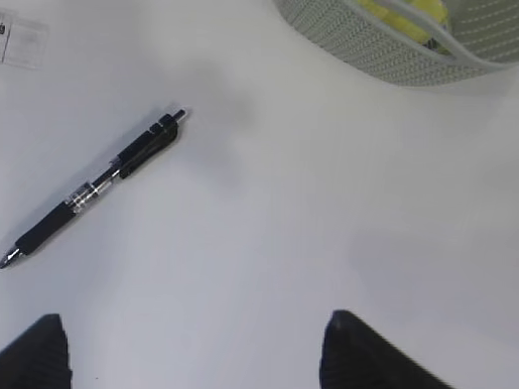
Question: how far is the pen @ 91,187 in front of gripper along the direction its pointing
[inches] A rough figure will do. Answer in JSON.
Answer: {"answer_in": 7}

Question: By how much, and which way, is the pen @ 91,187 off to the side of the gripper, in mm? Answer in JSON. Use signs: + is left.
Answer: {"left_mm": 59}

